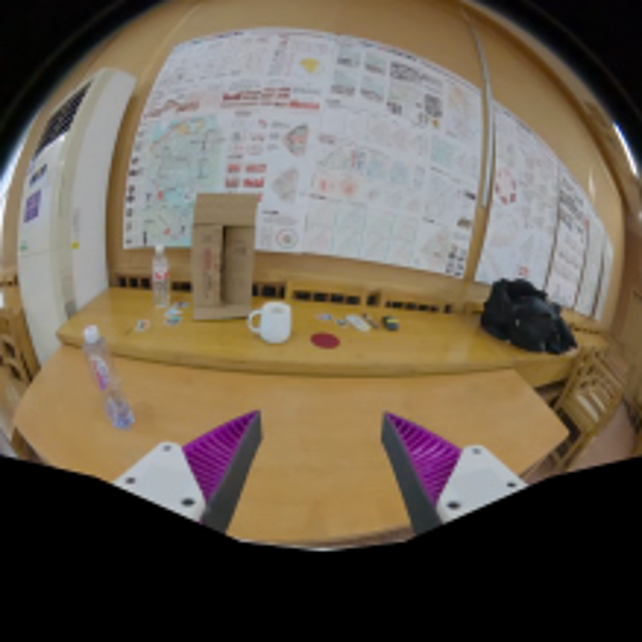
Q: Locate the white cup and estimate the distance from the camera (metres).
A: (274,323), 0.699 meters
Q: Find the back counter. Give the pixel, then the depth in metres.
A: (406,338), 0.883 meters
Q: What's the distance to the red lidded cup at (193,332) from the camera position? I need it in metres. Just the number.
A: Not in this picture.
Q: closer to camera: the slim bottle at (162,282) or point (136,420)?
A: point (136,420)
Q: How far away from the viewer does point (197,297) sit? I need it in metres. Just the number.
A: 0.836
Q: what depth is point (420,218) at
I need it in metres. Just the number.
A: 1.016
